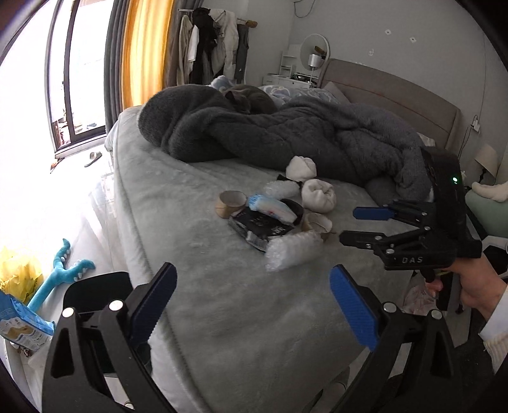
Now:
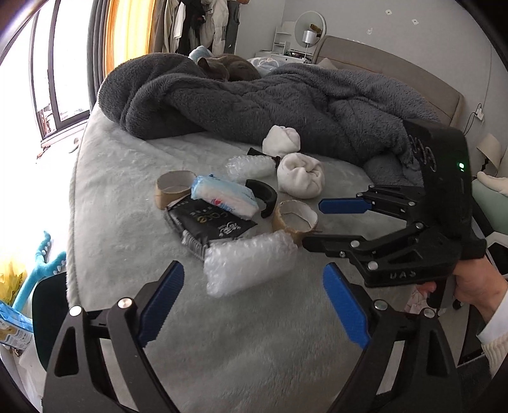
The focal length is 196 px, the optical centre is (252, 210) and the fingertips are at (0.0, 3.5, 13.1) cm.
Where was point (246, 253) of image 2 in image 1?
[295, 241]
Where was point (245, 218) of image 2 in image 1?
[287, 223]
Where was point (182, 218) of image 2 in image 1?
[246, 223]
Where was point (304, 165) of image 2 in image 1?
[321, 188]
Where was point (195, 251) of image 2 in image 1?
[257, 244]
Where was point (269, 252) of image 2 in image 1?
[308, 242]
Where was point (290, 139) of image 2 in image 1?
[308, 167]
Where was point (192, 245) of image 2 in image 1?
[256, 240]
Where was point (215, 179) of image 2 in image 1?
[266, 197]
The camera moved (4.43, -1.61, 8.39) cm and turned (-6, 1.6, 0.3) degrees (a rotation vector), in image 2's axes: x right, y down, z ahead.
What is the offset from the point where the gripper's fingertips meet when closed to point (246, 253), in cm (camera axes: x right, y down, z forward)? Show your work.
In image 1: (295, 241)
Lens distortion: small
Without the rotation = (295, 241) rotated by (6, -1.6, -0.3) degrees = (289, 220)
Parallax in x = 289 - 246 = 43 px
Pixels from centre = 289 - 252 = 37 px
Depth = (focal length · move right - pixels from centre · move ahead) / parallax = (196 · 4.43 - 37 · 8.39) / 43 = (868.28 - 310.43) / 43 = 557.85 / 43 = 13.0 cm
Right of the camera = (x - centre x) · depth / focal length = (246 - 252) · 13.0 / 196 = -0.4 cm
Down from the camera = (y - centre y) · depth / focal length = (253 - 210) · 13.0 / 196 = 2.9 cm
From the fingertips = (right, down, depth) - fingertips = (-0.4, 2.9, 13.0) - (0.0, 3.5, 13.1) = (-0.4, -0.6, -0.1) cm
Between the fingers? yes
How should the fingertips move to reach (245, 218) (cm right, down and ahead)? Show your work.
In image 1: (287, 223)
Lens distortion: small
Without the rotation = (287, 223) rotated by (6, -1.6, -0.3) degrees = (281, 202)
Parallax in x = 281 - 245 = 36 px
Pixels from centre = 281 - 252 = 29 px
Depth = (focal length · move right - pixels from centre · move ahead) / parallax = (196 · 4.43 - 29 · 8.39) / 36 = (868.28 - 243.31) / 36 = 624.97 / 36 = 17.4 cm
Right of the camera = (x - centre x) · depth / focal length = (245 - 252) · 17.4 / 196 = -0.6 cm
Down from the camera = (y - centre y) · depth / focal length = (218 - 210) · 17.4 / 196 = 0.7 cm
From the fingertips = (right, down, depth) - fingertips = (-0.6, 0.7, 17.4) - (0.0, 3.5, 13.1) = (-0.6, -2.8, 4.3) cm
Between the fingers? no
